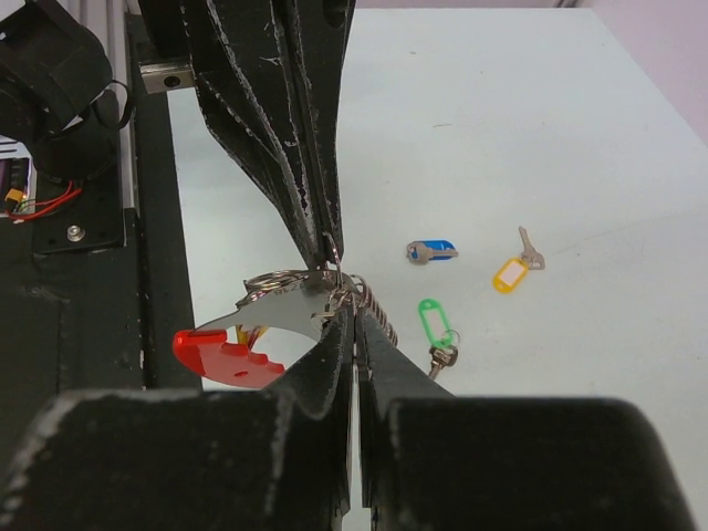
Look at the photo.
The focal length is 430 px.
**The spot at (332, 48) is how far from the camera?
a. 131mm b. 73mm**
a. 131mm

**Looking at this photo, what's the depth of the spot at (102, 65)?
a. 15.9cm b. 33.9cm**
b. 33.9cm

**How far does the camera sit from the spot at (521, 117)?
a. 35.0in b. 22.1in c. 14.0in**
b. 22.1in

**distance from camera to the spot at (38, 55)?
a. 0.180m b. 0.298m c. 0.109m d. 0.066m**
b. 0.298m

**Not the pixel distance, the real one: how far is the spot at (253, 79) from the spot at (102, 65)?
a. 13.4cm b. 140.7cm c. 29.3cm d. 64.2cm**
c. 29.3cm

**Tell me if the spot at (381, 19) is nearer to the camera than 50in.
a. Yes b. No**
a. Yes

